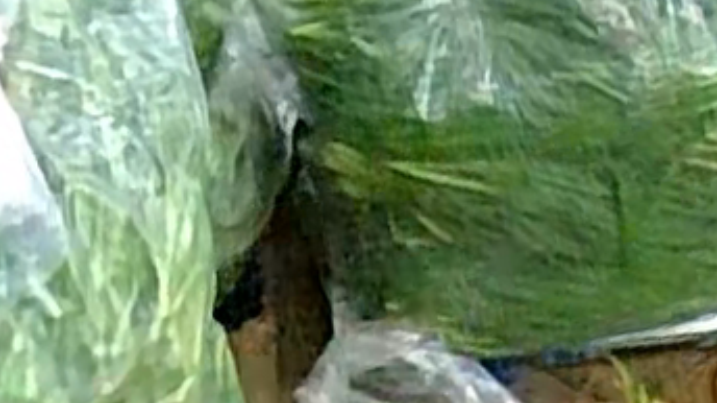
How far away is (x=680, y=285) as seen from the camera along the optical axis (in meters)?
1.35

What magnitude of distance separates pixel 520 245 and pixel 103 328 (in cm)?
60.3

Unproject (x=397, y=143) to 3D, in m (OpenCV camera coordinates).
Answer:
(0.037, -0.055, 1.236)

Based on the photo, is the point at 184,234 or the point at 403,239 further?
the point at 403,239

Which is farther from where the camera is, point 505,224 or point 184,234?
point 505,224

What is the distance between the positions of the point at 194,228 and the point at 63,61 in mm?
146

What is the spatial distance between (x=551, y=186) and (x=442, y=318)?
7.59 inches

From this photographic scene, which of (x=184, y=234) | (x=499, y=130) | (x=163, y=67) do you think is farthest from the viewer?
(x=499, y=130)

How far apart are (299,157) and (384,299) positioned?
177 mm

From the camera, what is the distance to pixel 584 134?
121.1 cm

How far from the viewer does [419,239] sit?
4.275ft

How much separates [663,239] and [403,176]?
0.28 meters

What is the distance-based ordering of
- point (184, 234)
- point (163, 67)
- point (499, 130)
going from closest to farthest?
point (184, 234) < point (163, 67) < point (499, 130)

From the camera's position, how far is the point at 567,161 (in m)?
1.23

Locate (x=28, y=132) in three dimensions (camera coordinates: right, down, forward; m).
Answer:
(-0.197, -0.043, 0.822)

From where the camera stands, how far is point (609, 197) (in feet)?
4.14

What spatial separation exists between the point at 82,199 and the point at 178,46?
0.20 metres

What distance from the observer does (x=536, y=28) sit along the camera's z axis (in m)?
1.22

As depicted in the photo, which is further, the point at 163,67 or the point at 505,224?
the point at 505,224

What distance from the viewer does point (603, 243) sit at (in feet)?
4.26

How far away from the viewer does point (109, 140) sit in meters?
0.86

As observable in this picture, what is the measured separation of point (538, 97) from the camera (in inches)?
47.77

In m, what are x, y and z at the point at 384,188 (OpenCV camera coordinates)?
(0.026, -0.012, 1.268)
